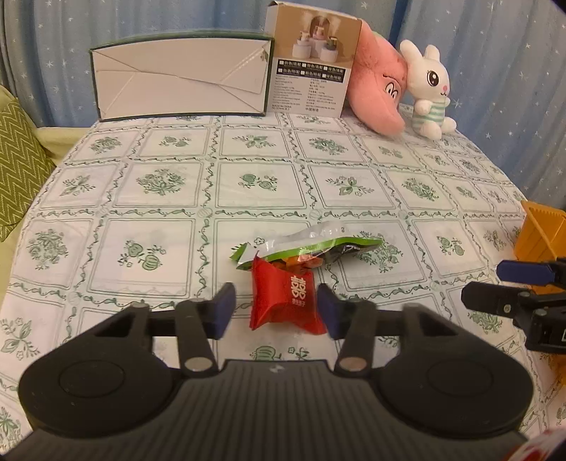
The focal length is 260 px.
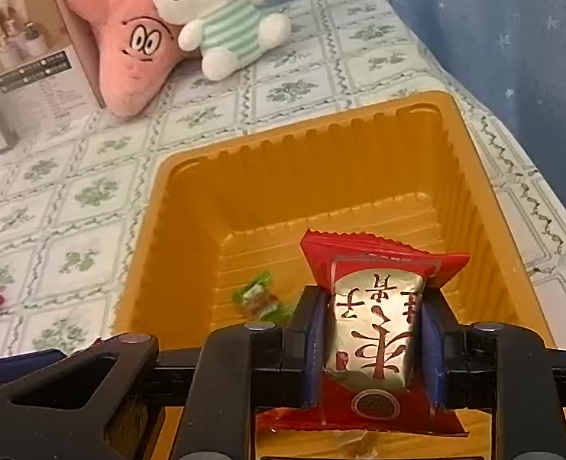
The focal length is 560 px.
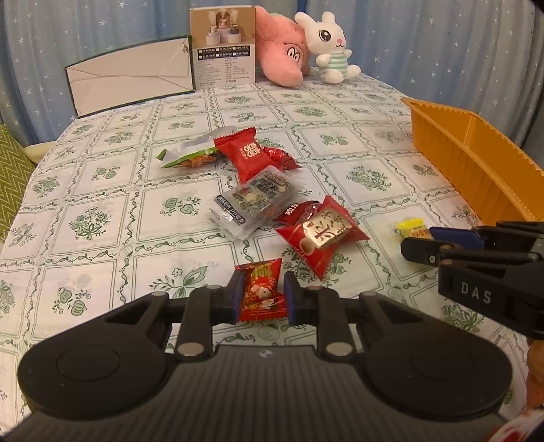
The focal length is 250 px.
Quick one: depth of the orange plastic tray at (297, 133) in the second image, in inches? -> Somewhere near 15.3 inches.
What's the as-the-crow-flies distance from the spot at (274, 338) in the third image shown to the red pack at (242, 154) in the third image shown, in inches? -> Just about 6.7 inches.
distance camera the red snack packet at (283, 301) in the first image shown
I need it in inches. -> Close to 5.5 inches.
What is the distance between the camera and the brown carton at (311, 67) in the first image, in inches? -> Around 13.8 inches.
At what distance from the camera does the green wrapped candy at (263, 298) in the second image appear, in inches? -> It's roughly 13.8 inches from the lens.
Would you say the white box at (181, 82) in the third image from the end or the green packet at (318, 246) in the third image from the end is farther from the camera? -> The white box, I'd say.
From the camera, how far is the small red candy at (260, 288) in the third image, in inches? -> Close to 5.6 inches.
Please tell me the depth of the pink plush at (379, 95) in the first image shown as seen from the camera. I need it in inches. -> It's 14.7 inches away.
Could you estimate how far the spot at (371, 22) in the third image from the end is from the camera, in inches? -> Estimated at 17.4 inches.
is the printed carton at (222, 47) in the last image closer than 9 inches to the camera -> Nope.
